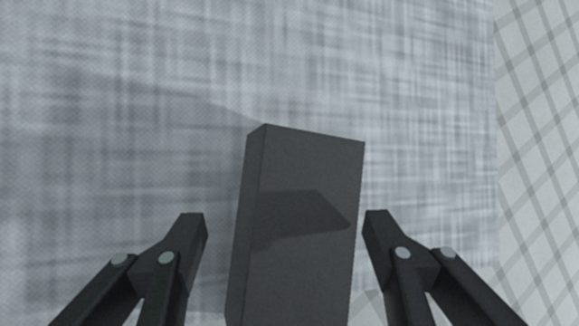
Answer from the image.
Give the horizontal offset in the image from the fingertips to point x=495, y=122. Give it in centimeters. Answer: Right by 17.1 cm.
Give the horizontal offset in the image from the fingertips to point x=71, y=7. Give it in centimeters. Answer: Left by 9.6 cm.
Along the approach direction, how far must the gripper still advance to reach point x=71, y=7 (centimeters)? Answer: ~5.9 cm.
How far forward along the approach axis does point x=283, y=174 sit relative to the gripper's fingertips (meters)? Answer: ~0.008 m.
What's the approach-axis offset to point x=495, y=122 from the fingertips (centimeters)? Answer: ~11.3 cm.
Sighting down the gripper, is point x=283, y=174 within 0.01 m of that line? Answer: No.
